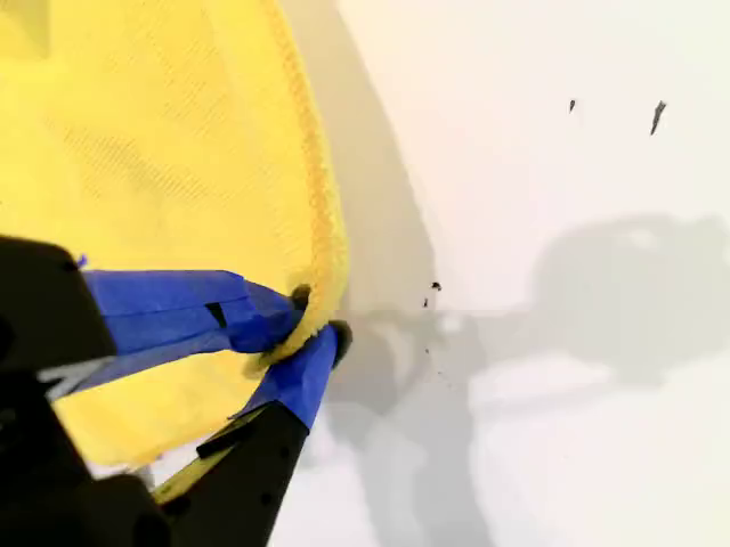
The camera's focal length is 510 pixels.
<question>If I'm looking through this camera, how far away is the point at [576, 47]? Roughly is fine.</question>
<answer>15 cm</answer>
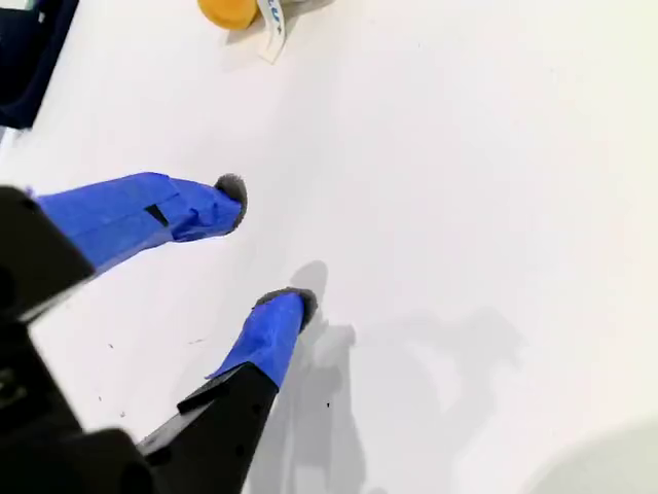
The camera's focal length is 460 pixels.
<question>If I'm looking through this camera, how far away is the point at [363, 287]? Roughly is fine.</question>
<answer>16 cm</answer>
